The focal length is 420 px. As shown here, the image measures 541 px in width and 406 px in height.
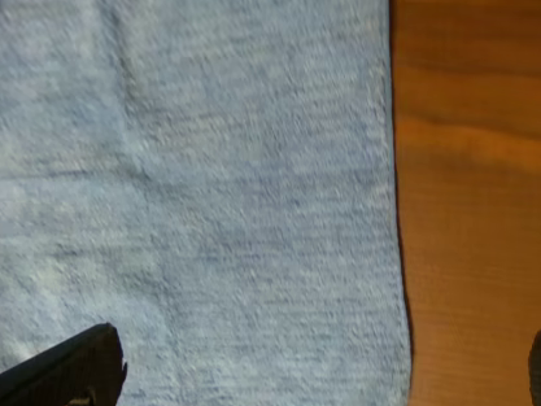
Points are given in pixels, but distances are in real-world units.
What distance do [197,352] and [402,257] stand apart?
14.4cm

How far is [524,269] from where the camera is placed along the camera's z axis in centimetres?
20.6

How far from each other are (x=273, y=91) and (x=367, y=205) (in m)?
0.08

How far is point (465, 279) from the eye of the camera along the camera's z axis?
0.22m

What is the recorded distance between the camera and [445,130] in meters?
0.20

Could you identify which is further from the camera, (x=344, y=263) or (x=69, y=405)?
(x=344, y=263)

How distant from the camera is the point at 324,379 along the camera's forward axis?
25.2 cm

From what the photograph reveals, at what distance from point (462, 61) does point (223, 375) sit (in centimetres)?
23.1

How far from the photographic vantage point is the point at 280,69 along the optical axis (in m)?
0.22

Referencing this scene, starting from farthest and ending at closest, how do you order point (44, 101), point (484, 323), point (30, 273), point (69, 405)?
point (30, 273), point (44, 101), point (484, 323), point (69, 405)

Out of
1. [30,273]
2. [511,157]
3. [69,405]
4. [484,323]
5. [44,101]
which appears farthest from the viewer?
[30,273]

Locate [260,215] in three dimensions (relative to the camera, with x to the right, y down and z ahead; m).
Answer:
(-0.005, 0.007, 0.243)

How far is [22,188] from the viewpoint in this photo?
0.29 metres

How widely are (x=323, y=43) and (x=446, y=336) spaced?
0.17 metres

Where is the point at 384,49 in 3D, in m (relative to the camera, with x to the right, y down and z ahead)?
(0.057, -0.076, 0.203)

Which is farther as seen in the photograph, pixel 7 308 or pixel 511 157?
pixel 7 308

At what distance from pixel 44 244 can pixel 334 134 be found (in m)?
0.20

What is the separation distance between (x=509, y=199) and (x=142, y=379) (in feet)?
0.84

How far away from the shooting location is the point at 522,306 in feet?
0.69

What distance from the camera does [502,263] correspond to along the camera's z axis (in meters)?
0.21

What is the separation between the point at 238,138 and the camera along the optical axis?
0.778 ft

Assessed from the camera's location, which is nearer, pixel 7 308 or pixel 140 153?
pixel 140 153

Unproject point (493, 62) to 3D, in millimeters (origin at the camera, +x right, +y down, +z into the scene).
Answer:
(108, -68, 191)
